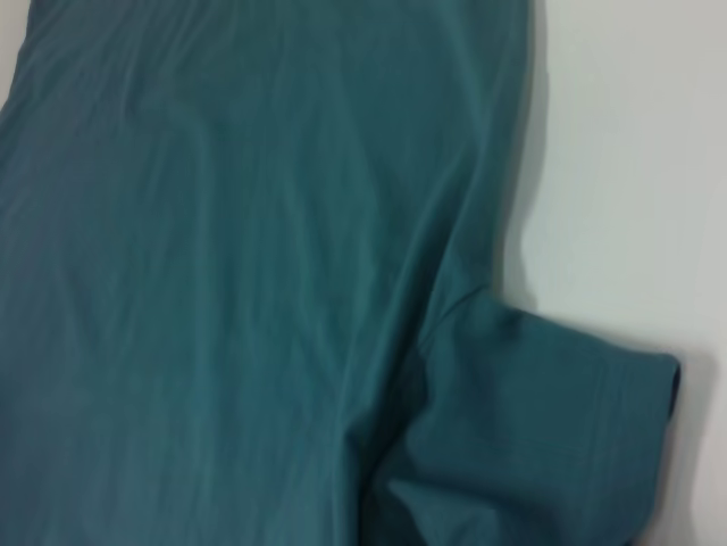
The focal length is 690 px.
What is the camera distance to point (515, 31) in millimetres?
312

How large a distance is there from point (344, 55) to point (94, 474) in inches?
10.28

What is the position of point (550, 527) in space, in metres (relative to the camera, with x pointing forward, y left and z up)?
(0.212, -0.055, -0.077)

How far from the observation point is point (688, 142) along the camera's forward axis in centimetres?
24.5

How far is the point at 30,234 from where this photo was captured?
520 millimetres

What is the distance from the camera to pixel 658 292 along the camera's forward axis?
0.231m

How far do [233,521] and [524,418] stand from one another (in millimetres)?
139

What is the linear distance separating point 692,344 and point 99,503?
0.290 metres

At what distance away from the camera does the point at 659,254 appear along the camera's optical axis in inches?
9.26

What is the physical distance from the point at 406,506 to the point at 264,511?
0.075 meters

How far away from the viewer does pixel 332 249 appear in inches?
12.78

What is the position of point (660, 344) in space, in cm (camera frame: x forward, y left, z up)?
(22.4, -9.3, -2.2)

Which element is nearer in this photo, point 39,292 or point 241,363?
point 241,363

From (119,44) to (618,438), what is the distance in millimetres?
502

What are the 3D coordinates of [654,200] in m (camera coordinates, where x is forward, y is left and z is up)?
(0.244, -0.100, 0.026)

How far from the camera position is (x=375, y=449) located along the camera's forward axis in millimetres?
248

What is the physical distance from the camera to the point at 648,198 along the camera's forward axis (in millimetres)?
245

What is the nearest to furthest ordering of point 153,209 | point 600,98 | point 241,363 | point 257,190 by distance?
point 600,98
point 241,363
point 257,190
point 153,209

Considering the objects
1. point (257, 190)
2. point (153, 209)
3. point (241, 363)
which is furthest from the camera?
point (153, 209)

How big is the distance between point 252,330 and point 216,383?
1.24 inches

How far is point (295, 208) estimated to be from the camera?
1.158 feet

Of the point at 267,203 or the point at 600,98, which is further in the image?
the point at 267,203

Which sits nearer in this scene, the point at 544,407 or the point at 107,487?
the point at 544,407
